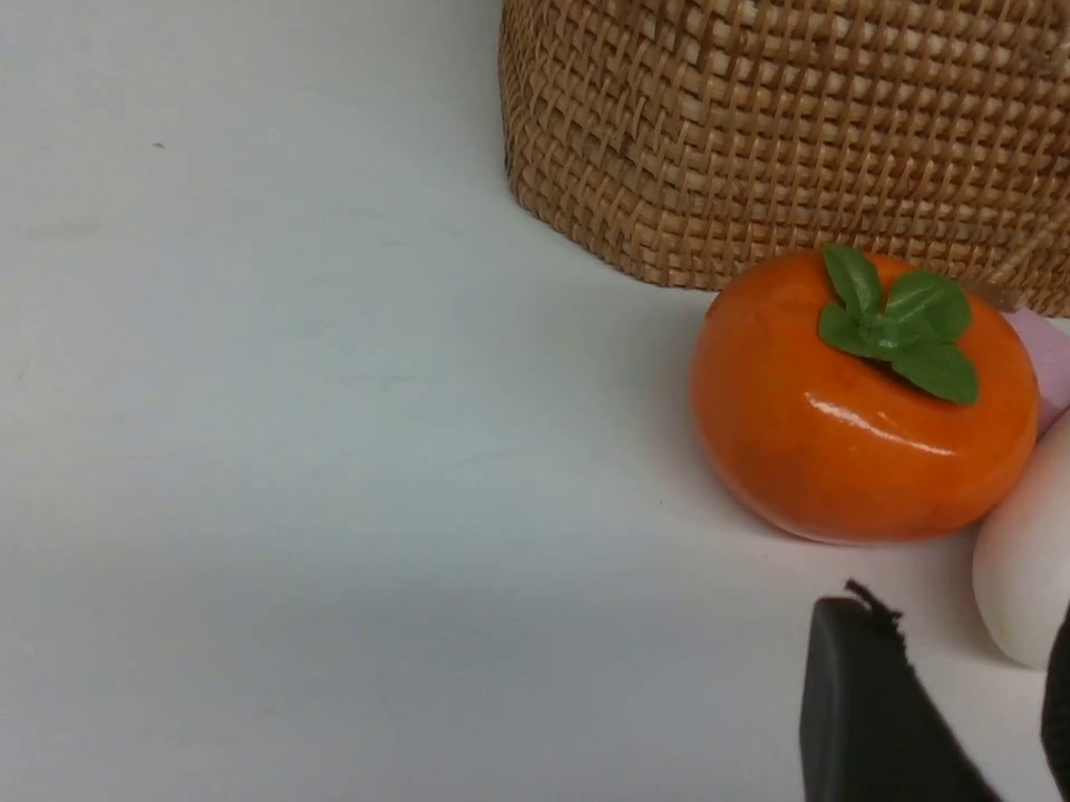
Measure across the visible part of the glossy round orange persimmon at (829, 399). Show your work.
Physical size ≈ 8.0 cm
Edges: (693, 360), (1028, 456)
Size in the image = sqrt((1028 - 693)^2 + (456 - 360)^2) = 348 px
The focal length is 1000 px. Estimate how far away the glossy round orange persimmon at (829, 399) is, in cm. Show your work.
Distance = focal length * physical size / size in the image = 1000 * 8.0 / 348 = 23.0 cm
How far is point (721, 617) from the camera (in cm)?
24.1
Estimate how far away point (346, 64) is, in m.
0.385
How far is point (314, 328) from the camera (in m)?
0.281
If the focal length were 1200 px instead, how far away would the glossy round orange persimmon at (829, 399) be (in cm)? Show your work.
Distance = focal length * physical size / size in the image = 1200 * 8.0 / 348 = 27.6 cm
